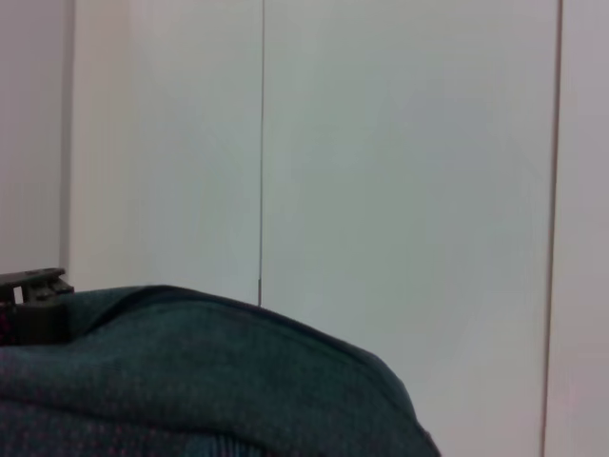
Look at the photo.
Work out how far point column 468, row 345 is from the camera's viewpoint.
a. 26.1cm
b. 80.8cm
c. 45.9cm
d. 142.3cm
c.
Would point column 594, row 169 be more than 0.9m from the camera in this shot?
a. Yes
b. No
b.
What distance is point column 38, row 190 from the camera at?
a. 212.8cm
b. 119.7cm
b.
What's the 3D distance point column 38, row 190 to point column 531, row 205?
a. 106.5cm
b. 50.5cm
a.
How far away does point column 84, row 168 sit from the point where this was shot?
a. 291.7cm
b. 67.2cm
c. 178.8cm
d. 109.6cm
d.
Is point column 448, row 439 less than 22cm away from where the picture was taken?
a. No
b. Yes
a.
